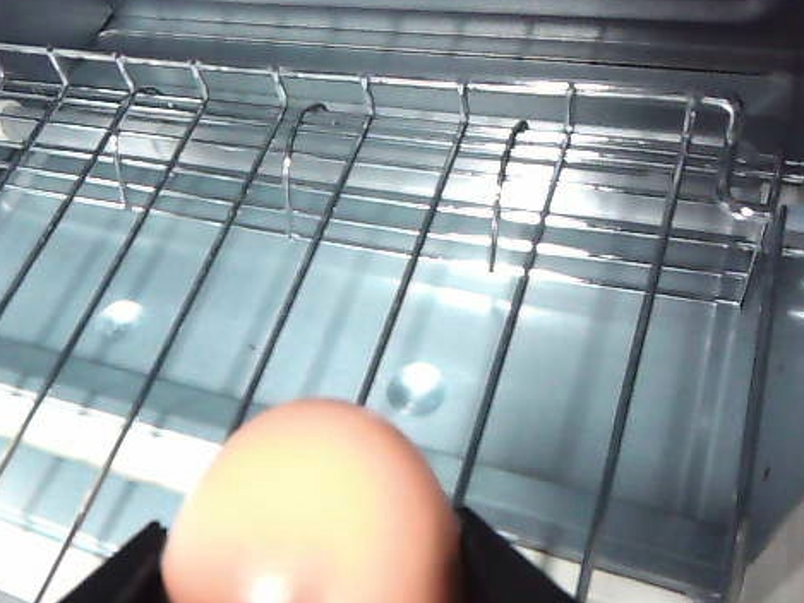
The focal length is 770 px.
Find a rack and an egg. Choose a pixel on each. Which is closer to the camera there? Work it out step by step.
Rack: at (626, 191), depth ≈ 22.4 cm
Egg: at (311, 567), depth ≈ 8.9 cm
Comparison: 8.9 < 22.4
Closer: egg
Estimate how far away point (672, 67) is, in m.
0.261
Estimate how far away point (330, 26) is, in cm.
31.1
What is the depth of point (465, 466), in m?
0.177
